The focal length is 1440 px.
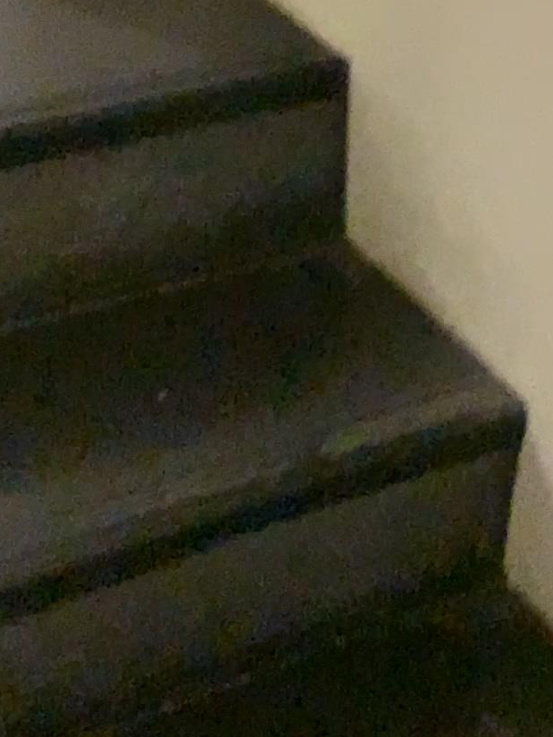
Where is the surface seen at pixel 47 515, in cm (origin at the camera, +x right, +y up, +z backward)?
(-15, -9, -96)

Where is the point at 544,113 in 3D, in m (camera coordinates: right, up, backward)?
(0.17, 0.17, -0.92)

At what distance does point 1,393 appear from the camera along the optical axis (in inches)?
42.6

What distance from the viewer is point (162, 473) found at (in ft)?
3.30

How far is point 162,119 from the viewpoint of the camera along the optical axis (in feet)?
3.67

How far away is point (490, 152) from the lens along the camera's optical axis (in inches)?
39.6

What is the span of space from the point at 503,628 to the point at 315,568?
0.16 m

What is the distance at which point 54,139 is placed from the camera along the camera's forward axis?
1085 millimetres

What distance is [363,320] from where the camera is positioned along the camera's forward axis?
115 cm

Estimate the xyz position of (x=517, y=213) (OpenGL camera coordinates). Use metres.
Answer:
(0.17, 0.11, -0.98)

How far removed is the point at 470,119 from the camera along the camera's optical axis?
3.36ft

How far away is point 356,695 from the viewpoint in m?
1.08

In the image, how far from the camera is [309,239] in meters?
1.23
